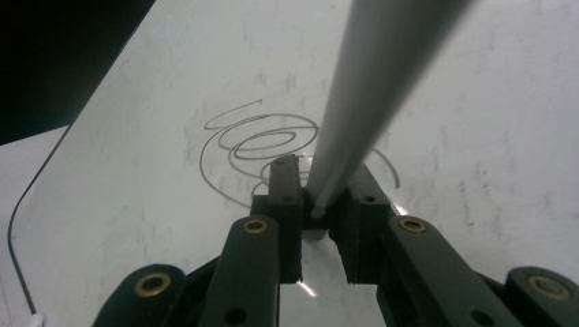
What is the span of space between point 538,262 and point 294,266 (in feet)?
0.25

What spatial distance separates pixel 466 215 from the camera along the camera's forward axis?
0.10m

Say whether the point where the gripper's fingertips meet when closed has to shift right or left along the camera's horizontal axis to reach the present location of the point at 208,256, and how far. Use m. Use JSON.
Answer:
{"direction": "left", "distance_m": 0.048}

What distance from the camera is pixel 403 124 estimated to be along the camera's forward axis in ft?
0.40

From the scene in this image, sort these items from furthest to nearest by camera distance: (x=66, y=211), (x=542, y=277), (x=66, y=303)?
(x=66, y=211), (x=66, y=303), (x=542, y=277)

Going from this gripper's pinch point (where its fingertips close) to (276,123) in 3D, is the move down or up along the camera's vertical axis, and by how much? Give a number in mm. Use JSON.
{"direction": "up", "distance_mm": 27}

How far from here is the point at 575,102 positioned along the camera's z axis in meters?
0.10

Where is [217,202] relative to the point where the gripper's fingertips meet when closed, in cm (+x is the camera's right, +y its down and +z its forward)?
(-4.5, 1.4, 4.0)

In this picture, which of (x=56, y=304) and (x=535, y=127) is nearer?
(x=535, y=127)

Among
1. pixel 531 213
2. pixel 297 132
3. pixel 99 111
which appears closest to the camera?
pixel 531 213

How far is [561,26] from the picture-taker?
0.353 ft

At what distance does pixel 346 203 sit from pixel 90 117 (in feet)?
0.79

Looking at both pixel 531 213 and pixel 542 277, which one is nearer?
pixel 542 277

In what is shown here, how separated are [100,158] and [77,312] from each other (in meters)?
0.10

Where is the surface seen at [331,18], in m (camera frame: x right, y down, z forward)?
(0.023, -0.078, 0.158)

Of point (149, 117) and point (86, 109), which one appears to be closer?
point (149, 117)

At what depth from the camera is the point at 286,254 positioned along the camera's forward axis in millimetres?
78

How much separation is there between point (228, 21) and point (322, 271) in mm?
168

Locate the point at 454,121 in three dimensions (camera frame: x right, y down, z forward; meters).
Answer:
(0.063, -0.016, 0.113)

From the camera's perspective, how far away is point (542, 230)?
91 mm

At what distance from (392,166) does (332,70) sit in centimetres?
5.9

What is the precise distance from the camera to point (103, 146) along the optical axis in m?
0.22

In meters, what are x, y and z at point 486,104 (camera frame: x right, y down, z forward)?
(0.074, -0.022, 0.110)

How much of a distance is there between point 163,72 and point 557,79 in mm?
216

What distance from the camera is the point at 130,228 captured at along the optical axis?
175 millimetres

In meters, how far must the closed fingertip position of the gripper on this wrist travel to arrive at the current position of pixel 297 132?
0.04

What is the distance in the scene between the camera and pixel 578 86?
9.9 centimetres
